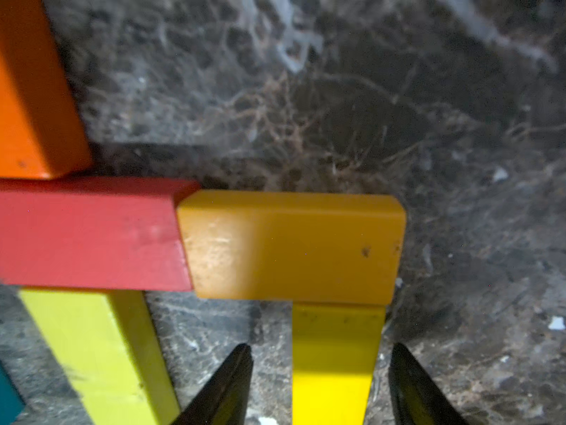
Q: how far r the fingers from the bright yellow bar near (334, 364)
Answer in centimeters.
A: 1.3 centimeters
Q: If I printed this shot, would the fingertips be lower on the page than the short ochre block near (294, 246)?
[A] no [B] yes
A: [B]
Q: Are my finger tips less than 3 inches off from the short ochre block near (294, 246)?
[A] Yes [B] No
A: [A]
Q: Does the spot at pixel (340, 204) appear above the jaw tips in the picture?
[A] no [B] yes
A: [B]
